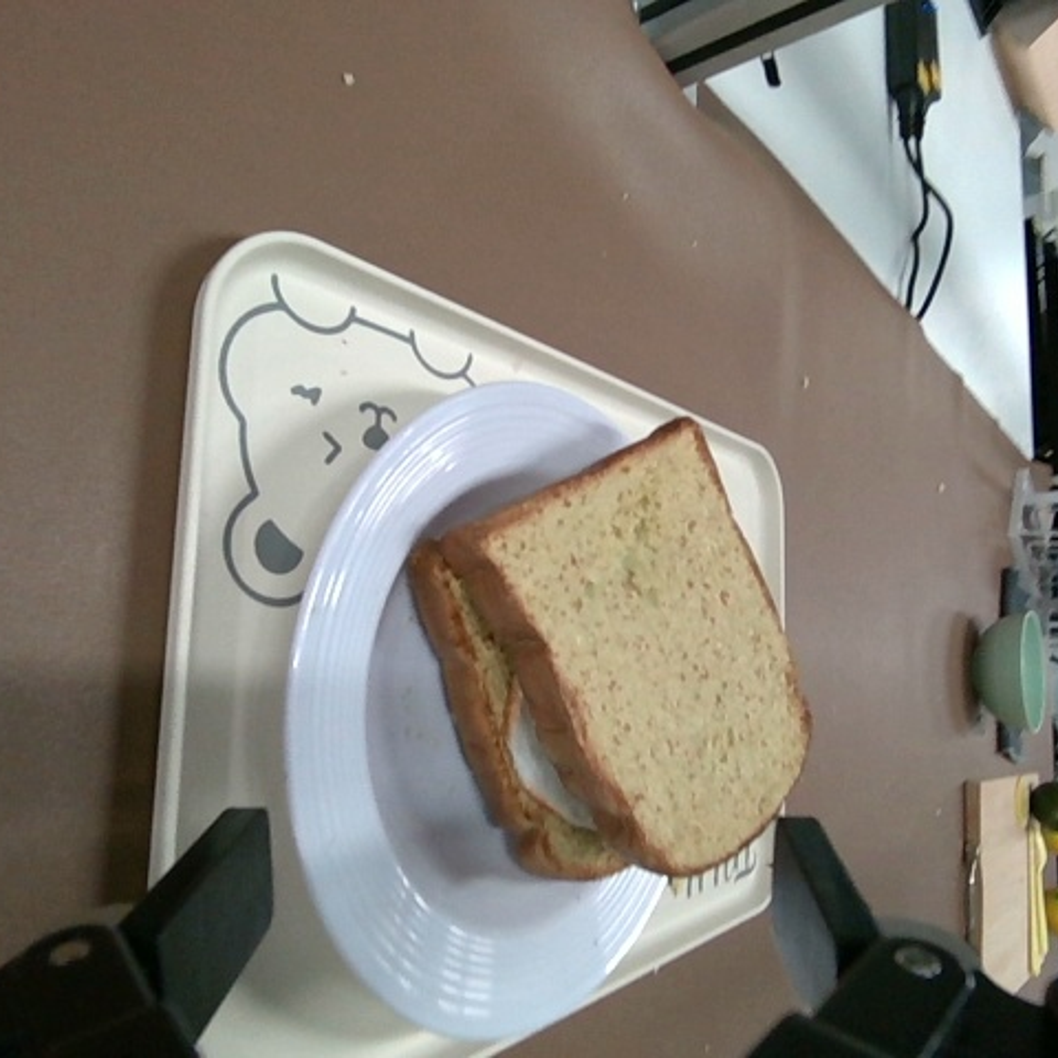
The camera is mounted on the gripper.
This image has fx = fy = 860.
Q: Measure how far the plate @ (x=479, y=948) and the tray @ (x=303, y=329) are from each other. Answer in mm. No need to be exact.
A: 210
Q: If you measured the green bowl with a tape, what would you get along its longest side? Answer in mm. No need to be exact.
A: 121
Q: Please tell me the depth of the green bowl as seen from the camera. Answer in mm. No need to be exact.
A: 922
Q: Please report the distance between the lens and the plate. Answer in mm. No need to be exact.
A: 282
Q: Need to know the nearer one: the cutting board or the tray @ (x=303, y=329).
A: tray
